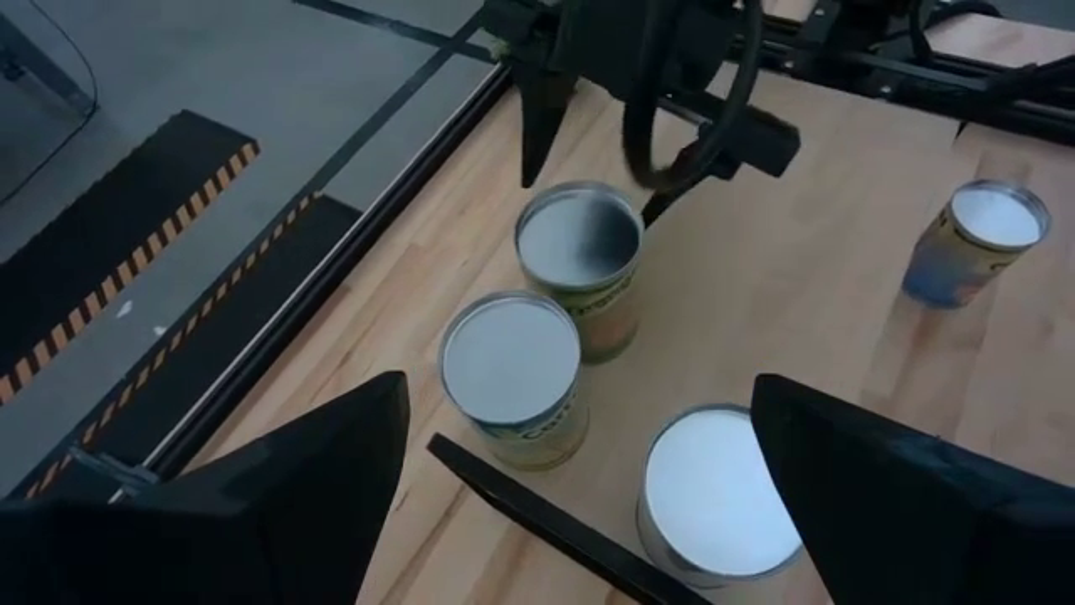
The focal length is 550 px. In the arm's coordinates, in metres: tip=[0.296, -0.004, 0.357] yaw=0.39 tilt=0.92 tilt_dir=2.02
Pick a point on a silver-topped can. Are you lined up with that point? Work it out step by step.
Silver-topped can: at (580, 224)
Going straight down, the gripper lands at: (594, 551)
Error right in the picture ~ 0.001 m
Error up in the picture ~ 0.149 m
Picture right, in the arm's axes = (cos(yaw), sin(yaw)) = (cos(0.39), sin(0.39)) = (0.925, 0.380)
Picture up, in the arm's axes = (-sin(yaw), cos(yaw)) = (-0.380, 0.925)
Move = error right * picture right + error up * picture up = 0.001 * (0.925, 0.380) + 0.149 * (-0.380, 0.925) = (-0.056, 0.138) m
Goal = tip + move = (0.296, -0.004) + (-0.056, 0.138) = (0.240, 0.134) m
Distance to move = sqrt((-0.056)**2 + 0.138**2) = 0.149 m
Lined up (within 0.02 m)? 0.149 >= 0.02, so no
